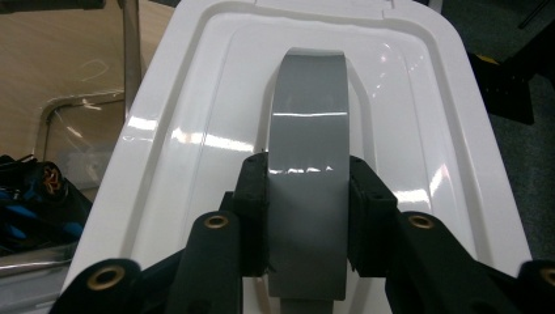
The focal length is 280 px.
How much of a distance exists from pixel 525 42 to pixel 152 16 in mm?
1775

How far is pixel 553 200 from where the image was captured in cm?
103.2

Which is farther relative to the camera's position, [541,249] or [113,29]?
[541,249]

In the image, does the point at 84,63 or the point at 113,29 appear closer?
the point at 84,63

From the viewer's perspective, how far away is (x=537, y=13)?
1446 mm

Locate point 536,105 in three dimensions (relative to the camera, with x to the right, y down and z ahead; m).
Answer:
(1.128, -0.228, 1.225)

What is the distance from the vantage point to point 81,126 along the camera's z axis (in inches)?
12.23

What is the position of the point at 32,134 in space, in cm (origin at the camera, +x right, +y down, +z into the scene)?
(-26.2, -2.5, 30.2)

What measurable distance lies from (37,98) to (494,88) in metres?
1.538

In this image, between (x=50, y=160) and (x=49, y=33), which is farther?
(x=49, y=33)

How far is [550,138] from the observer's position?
115.4 centimetres

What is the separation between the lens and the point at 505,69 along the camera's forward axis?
3.858 feet

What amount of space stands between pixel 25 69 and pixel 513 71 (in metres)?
1.518

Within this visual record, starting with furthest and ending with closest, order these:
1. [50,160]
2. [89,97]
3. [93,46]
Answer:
1. [93,46]
2. [89,97]
3. [50,160]

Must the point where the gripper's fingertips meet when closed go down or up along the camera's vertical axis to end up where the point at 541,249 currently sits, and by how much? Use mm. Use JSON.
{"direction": "down", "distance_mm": 300}

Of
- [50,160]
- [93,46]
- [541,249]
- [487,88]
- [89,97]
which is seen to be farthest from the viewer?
[487,88]

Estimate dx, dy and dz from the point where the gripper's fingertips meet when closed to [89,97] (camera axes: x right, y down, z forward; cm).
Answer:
(-22.5, -7.8, 21.4)

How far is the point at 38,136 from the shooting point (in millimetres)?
302

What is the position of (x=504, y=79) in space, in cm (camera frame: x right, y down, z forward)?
(97.7, -33.7, 120.5)

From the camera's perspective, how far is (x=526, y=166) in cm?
108.4

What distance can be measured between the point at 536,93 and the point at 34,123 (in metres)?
1.725

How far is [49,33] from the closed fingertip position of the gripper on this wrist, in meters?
0.430

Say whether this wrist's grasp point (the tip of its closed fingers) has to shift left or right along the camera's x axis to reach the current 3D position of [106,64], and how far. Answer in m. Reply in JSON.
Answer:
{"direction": "left", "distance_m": 0.219}

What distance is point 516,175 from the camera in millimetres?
1063

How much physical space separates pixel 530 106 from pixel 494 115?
18.5cm

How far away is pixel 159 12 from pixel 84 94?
0.538ft

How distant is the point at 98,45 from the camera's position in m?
0.363
